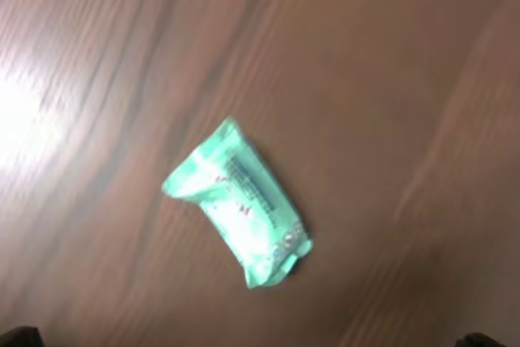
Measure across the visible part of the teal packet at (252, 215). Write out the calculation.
True size ≈ 11.9 cm
Endpoints: (194, 150), (295, 263)
Size in the image = √((295 − 194)² + (263 − 150)²) = 152 px
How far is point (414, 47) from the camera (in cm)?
36.4
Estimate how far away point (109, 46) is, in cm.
33.0
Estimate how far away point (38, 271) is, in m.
0.34
